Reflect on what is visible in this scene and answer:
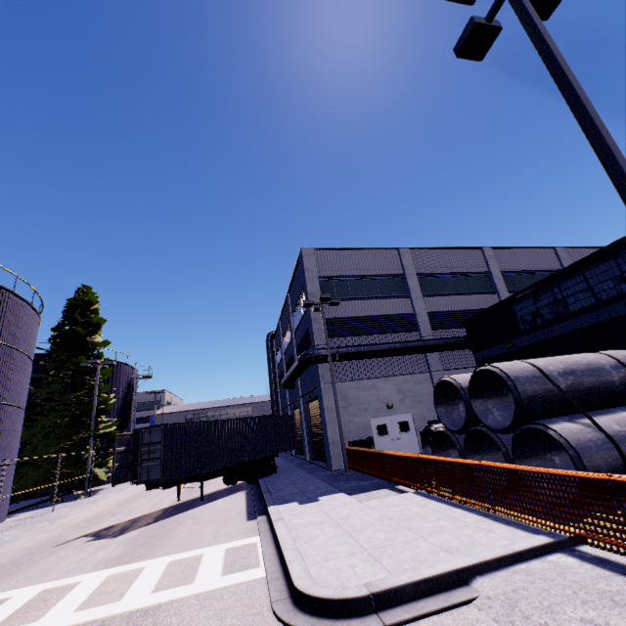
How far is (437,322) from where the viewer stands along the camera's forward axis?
23.7m

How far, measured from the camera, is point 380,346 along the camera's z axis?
66.9 feet

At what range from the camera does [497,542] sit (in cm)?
590

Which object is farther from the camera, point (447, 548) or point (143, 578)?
point (143, 578)

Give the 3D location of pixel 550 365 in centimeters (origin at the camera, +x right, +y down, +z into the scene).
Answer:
(725, 160, 957)

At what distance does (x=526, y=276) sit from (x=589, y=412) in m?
22.4

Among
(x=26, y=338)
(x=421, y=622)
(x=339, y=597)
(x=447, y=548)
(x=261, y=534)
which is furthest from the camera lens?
(x=26, y=338)

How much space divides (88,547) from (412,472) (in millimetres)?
11224

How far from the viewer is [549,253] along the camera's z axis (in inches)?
1137

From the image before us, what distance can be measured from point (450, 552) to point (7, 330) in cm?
2325

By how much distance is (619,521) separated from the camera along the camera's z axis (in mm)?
4973

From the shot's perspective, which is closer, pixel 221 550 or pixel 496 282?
pixel 221 550

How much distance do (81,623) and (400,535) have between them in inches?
248

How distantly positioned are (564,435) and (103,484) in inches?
1463

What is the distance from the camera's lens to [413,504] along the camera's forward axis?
358 inches

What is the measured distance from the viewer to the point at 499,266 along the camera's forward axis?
1065 inches

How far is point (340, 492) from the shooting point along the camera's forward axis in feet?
39.1

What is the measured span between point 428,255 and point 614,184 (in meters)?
22.3

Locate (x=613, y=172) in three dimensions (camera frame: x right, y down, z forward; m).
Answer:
(4.21, -1.96, 4.38)

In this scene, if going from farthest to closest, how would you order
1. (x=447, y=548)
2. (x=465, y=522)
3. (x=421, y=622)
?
(x=465, y=522) > (x=447, y=548) > (x=421, y=622)

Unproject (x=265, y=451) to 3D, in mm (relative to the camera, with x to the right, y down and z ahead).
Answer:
(-2991, 8726, 19734)

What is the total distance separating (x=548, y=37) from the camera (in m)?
5.25
